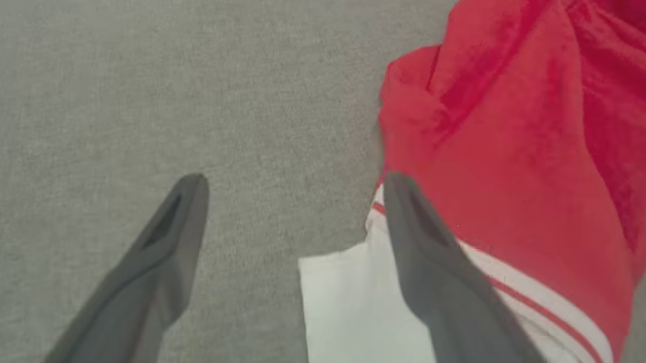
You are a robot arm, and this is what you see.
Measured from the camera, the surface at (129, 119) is 239 mm away.
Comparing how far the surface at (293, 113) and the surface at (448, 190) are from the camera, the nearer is the surface at (448, 190).
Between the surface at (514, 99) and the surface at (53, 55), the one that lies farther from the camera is the surface at (53, 55).
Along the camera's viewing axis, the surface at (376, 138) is 241 mm out.
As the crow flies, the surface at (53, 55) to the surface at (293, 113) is 161 mm.
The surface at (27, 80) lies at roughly 256 mm from the camera.
